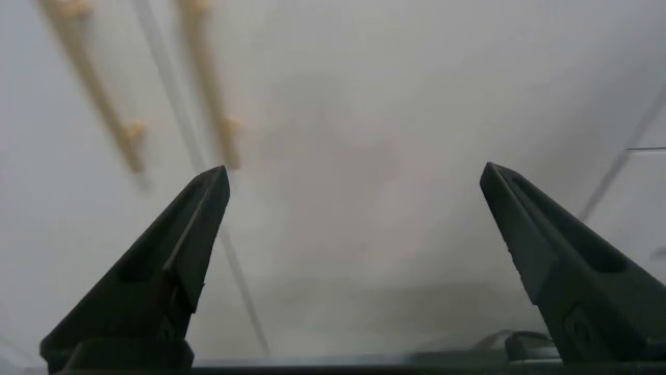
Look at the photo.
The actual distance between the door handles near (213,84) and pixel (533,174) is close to 28.3 cm.
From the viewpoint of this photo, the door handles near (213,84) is 23.0 cm away.
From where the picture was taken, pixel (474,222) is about 35.0 cm away.
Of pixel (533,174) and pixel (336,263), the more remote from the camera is pixel (336,263).
